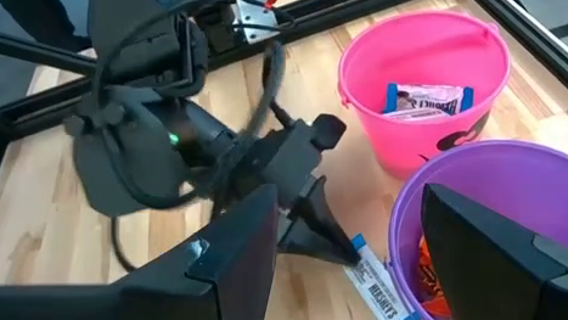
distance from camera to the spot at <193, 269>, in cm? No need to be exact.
6
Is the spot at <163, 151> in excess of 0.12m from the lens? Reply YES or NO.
YES
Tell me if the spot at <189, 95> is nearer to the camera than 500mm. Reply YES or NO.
YES
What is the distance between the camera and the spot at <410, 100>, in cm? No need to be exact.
42
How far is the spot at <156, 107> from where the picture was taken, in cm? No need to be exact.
26
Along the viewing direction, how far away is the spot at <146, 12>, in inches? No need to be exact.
11
